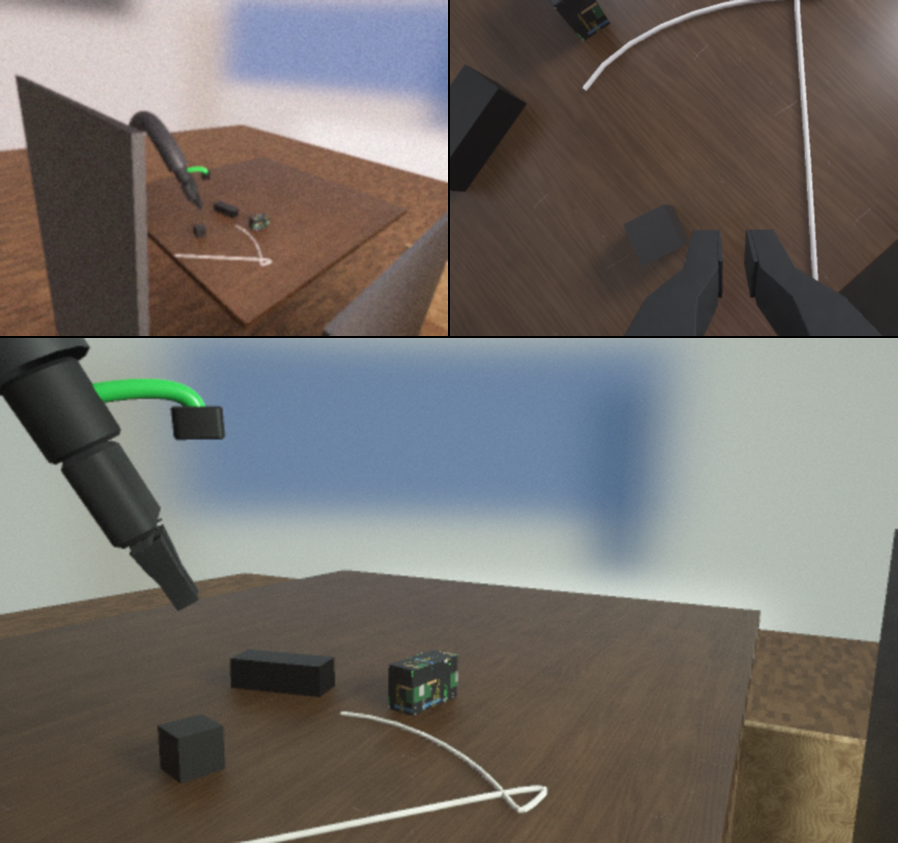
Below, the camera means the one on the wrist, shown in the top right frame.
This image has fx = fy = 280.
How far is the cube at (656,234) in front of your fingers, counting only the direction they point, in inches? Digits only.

4.5

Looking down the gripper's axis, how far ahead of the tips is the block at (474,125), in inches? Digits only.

7.1

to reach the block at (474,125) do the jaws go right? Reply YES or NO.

NO

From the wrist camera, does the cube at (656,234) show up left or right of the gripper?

left

